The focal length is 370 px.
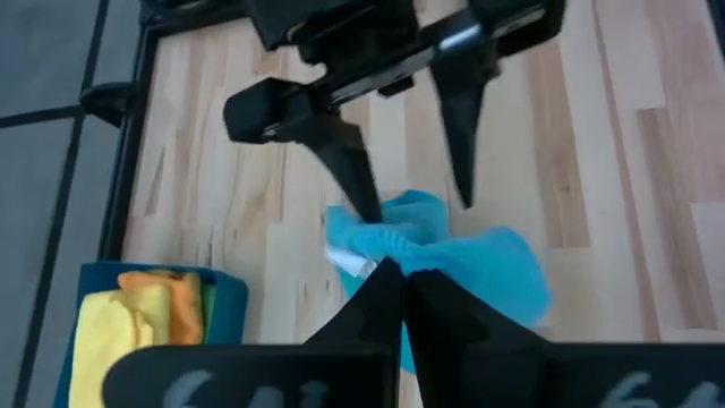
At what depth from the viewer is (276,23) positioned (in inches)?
5.77

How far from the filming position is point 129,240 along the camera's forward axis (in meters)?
0.507

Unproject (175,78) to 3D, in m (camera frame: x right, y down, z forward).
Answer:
(-0.295, -0.199, 0.562)

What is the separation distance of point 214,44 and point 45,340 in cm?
179.5

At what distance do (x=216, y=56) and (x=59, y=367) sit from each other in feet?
5.714

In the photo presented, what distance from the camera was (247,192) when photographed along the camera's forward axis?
1.556ft

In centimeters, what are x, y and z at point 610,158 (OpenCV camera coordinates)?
(24.6, -5.0, 36.7)

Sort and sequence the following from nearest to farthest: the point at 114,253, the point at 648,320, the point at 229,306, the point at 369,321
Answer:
the point at 369,321, the point at 648,320, the point at 229,306, the point at 114,253

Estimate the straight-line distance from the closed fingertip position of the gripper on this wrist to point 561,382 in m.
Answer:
0.075

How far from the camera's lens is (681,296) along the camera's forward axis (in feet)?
1.057

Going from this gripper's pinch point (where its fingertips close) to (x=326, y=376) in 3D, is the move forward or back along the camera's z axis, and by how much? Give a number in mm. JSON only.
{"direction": "back", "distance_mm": 74}

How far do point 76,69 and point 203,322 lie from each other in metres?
2.237

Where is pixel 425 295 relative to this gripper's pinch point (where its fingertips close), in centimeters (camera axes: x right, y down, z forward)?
(0.2, 0.0, -3.2)

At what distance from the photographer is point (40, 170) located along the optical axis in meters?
1.872

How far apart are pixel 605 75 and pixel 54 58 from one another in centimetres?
267.6

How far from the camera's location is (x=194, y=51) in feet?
1.857

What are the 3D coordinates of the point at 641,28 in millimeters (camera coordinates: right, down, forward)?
(296, -192, 390)

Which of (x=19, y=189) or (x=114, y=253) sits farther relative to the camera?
(x=19, y=189)

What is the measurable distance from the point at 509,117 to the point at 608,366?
1.349 ft

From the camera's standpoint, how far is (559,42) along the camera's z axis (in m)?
0.412

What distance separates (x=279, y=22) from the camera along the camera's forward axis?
0.479ft

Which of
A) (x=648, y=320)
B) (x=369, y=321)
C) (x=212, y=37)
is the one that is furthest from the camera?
(x=212, y=37)

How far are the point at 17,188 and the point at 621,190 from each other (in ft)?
8.428

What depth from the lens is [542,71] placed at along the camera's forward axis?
1.338 ft

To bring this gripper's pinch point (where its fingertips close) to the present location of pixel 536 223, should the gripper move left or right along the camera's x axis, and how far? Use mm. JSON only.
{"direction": "right", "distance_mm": 162}

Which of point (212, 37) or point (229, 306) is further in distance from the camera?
point (212, 37)

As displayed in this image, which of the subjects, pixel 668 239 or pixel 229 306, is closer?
pixel 668 239
